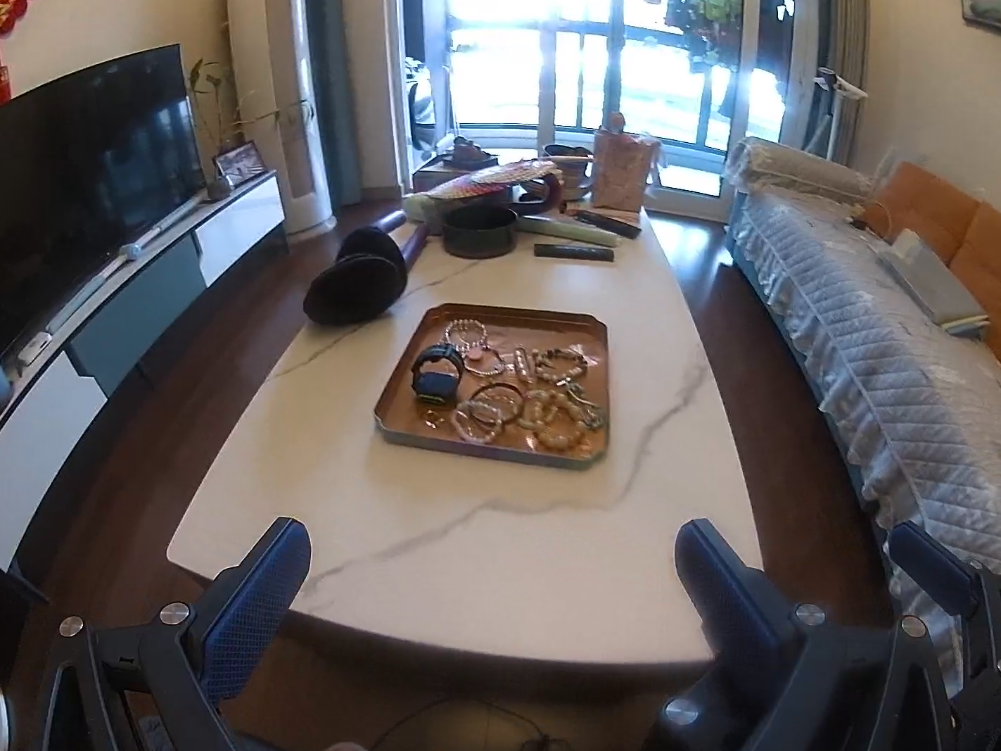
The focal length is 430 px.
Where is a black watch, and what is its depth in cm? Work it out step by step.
Position in the image: (436, 388)
Edge pixels: (438, 343), (438, 405)
Size in the image = 405 - 343 = 62 px
Actual size ≈ 7.2 cm
Depth = focal length × actual size / size in the image = 430 × 7.2 / 62 = 49.9 cm
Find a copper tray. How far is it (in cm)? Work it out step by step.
Position in the image: (409, 422)
Edge pixels: (392, 373), (608, 394)
Size in the image = √((608 - 392)² + (394 - 373)²) = 217 px
Actual size ≈ 26.3 cm
Depth = focal length × actual size / size in the image = 430 × 26.3 / 217 = 52.1 cm
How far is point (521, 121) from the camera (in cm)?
322.9
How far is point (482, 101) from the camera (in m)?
3.142
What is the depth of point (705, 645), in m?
0.288
